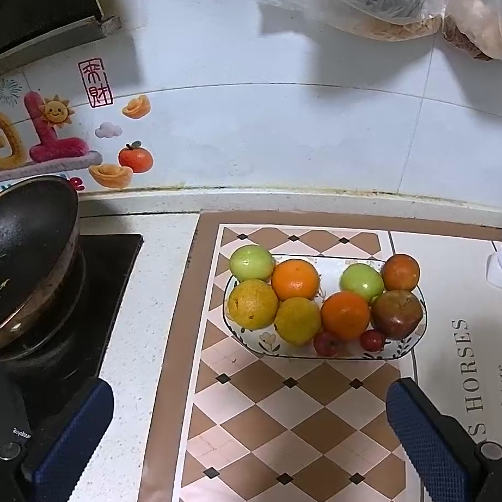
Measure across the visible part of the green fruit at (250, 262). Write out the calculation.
Real size ≈ 5.8 cm
Opposite edges: (229, 264), (273, 261)
Size in the image = √((273 − 229)² + (264 − 261)²) = 44 px
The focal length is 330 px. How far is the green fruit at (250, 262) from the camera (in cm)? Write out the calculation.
Distance from the camera = focal length × real size ÷ size in the image = 330 × 5.8 ÷ 44 = 43.5 cm
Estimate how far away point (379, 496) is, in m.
0.302
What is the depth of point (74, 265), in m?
0.433
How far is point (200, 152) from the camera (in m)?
0.494
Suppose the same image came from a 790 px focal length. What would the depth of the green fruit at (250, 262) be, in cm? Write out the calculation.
Distance from the camera = focal length × real size ÷ size in the image = 790 × 5.8 ÷ 44 = 104.1 cm
